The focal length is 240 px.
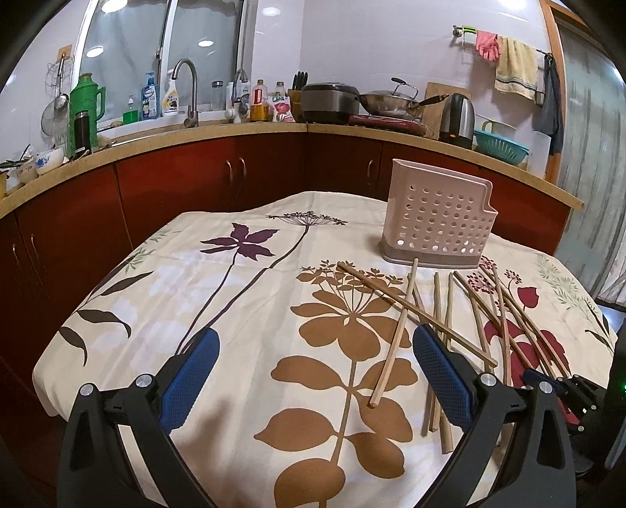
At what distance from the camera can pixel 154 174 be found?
528 mm

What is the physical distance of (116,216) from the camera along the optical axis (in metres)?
0.482

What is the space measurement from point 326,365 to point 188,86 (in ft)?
4.661

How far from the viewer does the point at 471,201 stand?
284 mm

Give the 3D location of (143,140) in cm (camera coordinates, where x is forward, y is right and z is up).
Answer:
(44.7, -44.9, 31.9)

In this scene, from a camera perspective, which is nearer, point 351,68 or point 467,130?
point 467,130

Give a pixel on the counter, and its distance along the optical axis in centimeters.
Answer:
(204,131), 58.5 centimeters

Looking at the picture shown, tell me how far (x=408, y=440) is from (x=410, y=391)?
0.047 m

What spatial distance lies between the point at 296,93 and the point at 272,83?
0.167 m

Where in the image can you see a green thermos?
(87, 102)

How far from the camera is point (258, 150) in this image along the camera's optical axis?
0.793 meters

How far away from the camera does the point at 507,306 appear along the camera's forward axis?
10.50 inches

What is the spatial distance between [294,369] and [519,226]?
82.2 cm

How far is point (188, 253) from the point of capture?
33.8 cm

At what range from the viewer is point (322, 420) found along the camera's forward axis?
15.5cm

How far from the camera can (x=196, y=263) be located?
0.317 meters

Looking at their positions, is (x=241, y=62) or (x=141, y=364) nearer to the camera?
(x=141, y=364)

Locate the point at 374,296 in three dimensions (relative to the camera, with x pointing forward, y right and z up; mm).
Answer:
(282, 72, -41)

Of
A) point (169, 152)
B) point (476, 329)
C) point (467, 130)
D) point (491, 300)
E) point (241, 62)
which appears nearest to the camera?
point (476, 329)
